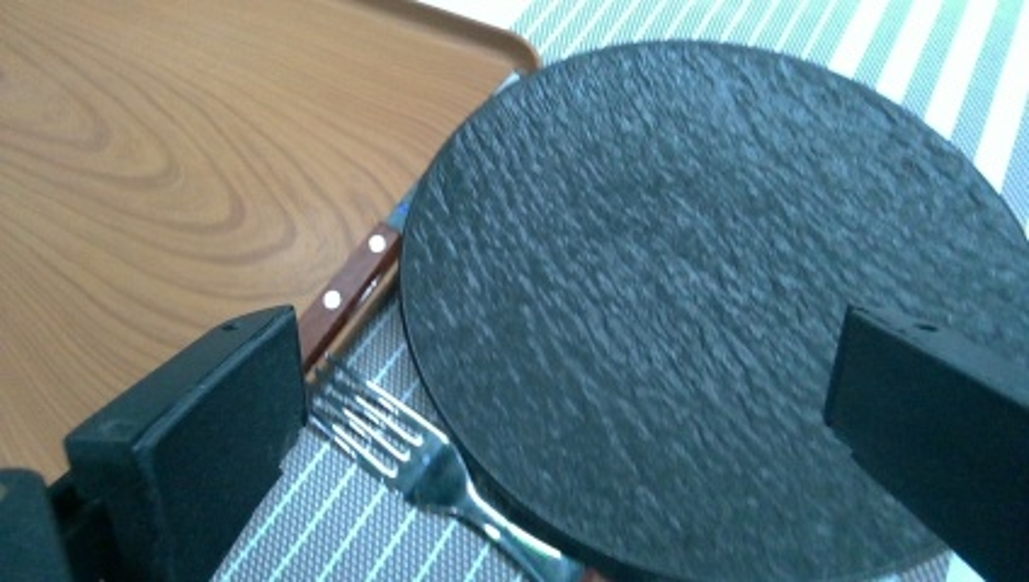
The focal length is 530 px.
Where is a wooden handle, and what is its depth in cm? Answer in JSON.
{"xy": [348, 289], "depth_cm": 19.2}
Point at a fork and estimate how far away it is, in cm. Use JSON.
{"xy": [401, 449], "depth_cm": 17.4}
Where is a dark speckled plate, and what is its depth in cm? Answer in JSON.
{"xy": [688, 195], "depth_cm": 19.6}
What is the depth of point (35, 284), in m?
0.213
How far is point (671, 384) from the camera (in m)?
0.164
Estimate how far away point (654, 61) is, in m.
0.224
